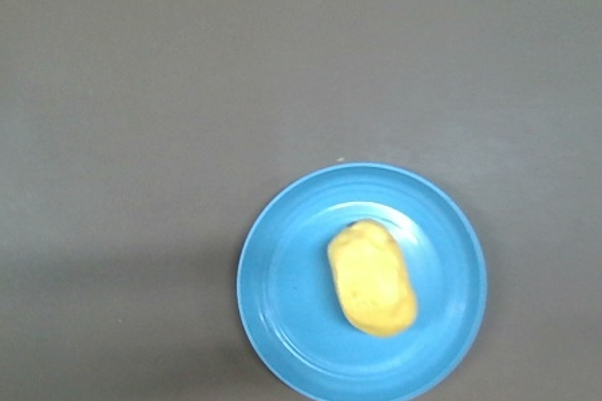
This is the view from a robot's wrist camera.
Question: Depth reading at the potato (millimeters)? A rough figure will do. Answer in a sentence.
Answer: The potato sits about 380 millimeters away.

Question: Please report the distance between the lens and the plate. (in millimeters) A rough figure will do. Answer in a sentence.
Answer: The camera is 428 millimeters from the plate.

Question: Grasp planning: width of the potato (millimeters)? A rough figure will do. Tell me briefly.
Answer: 56 millimeters, roughly.

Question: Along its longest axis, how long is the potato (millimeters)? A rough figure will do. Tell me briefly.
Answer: 89 millimeters.

